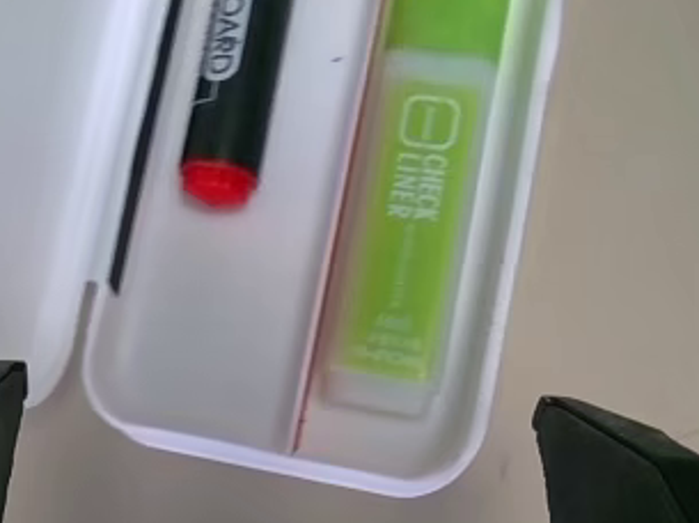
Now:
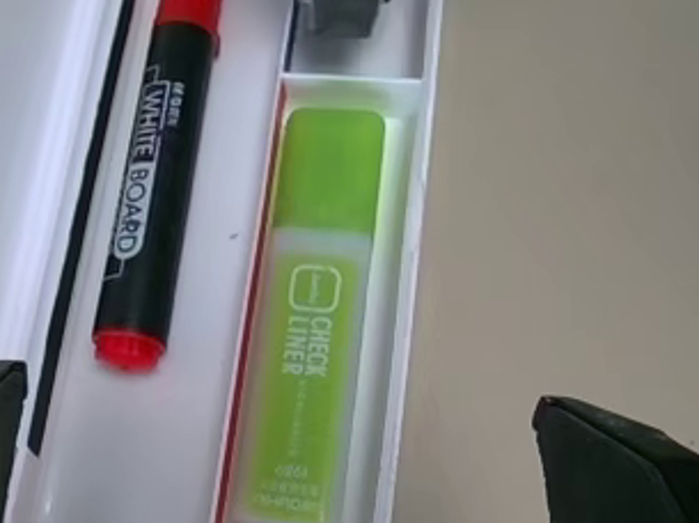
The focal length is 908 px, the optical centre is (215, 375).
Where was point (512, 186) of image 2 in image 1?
[661, 11]
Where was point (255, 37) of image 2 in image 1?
out of view
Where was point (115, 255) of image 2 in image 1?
[207, 77]
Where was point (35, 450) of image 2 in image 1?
[115, 288]
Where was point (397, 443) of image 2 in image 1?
[508, 298]
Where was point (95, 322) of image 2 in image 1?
[182, 151]
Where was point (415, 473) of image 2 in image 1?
[526, 331]
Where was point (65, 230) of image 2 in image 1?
[151, 46]
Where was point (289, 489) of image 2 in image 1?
[389, 342]
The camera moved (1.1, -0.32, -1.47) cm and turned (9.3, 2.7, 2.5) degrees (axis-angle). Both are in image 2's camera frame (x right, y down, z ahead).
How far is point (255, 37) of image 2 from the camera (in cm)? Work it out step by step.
In image 1: out of view, so can't triangulate
Depth ≈ 24.8 cm
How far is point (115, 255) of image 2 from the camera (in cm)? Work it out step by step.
In image 1: (207, 77)
Lens distortion: small
Without the rotation = (207, 77) rotated by (-9.3, -2.7, -2.5) degrees = (156, 234)
Disparity in x = 156 - 115 = 41 px
Pixels from centre = 156 - 215 = -59 px
Depth = (focal length · move right - pixels from centre · move ahead) / disparity = (908 · 1.1 - (-59) · (-1.47)) / 41 = (998.8 - 86.73) / 41 = 912.07 / 41 = 22.2 cm
